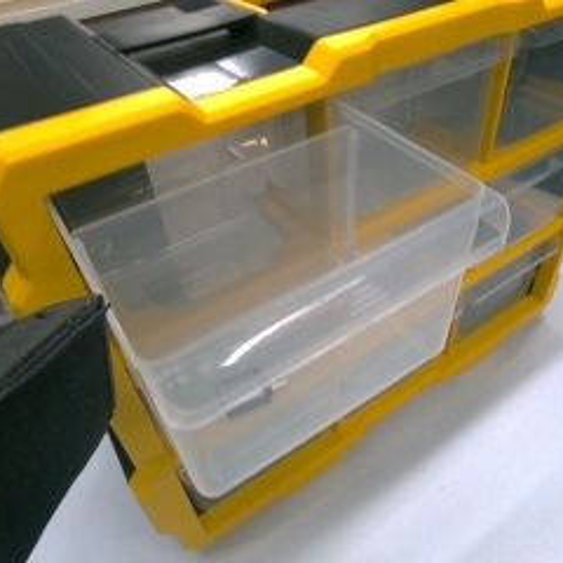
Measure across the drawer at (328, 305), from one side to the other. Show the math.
Real span ~ 9.9 cm
Edge pixels: (254, 157), (373, 394)
Span in pixels = sqrt((373 - 254)**2 + (394 - 157)**2) = 265 px
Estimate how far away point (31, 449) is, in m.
0.067
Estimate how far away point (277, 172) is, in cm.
19.3
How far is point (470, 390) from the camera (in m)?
0.446
